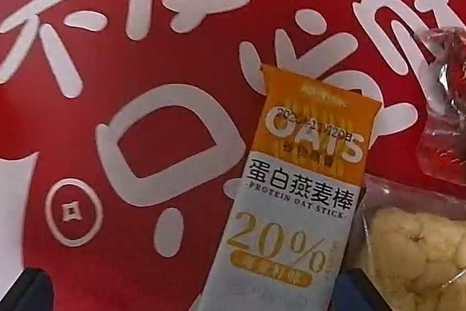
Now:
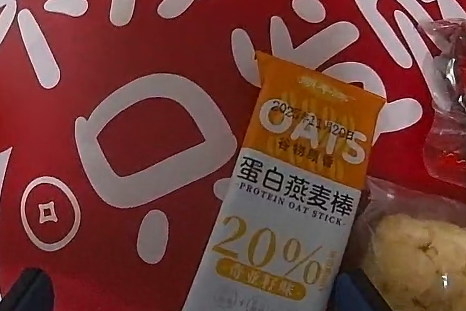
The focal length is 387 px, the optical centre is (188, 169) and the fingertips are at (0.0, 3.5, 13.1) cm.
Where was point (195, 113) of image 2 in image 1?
[207, 119]
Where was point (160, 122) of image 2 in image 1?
[175, 128]
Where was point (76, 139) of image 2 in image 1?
[97, 144]
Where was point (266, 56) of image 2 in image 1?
[271, 67]
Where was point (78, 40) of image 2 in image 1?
[98, 53]
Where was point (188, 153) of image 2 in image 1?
[201, 156]
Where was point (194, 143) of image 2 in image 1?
[206, 147]
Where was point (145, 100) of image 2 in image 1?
[161, 108]
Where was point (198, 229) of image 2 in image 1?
[211, 225]
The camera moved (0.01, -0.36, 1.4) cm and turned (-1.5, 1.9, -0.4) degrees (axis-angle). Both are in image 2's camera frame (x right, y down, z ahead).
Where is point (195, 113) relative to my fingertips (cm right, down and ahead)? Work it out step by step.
Match in image 1: (207, 119)
Lens distortion: small
Corrected for the turn = (207, 119) rotated by (1.5, -1.9, 0.4) degrees = (195, 109)
Disparity in y = 109 - 113 = -4 px, too small to triangulate
Depth ≈ 15.0 cm
Right of the camera = (x - centre x) · depth / focal length = (195 - 188) · 15.0 / 387 = 0.3 cm
Down from the camera = (y - centre y) · depth / focal length = (113 - 169) · 15.0 / 387 = -2.2 cm
Offset = (right, down, depth) - fingertips = (0.3, -2.2, 15.0) - (0.0, 3.5, 13.1) = (0.3, -5.7, 1.9) cm
Between the fingers? no
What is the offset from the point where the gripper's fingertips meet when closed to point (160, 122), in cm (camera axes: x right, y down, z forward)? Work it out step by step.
Match in image 1: (175, 128)
Lens distortion: small
Corrected for the turn = (175, 128) rotated by (1.5, -1.9, 0.4) degrees = (162, 118)
Disparity in y = 118 - 122 = -4 px, too small to triangulate
Depth ≈ 15.0 cm
Right of the camera = (x - centre x) · depth / focal length = (160 - 188) · 15.0 / 387 = -1.1 cm
Down from the camera = (y - centre y) · depth / focal length = (122 - 169) · 15.0 / 387 = -1.8 cm
Offset = (right, down, depth) - fingertips = (-1.1, -1.8, 15.0) - (0.0, 3.5, 13.1) = (-1.1, -5.3, 1.9) cm
Between the fingers? no
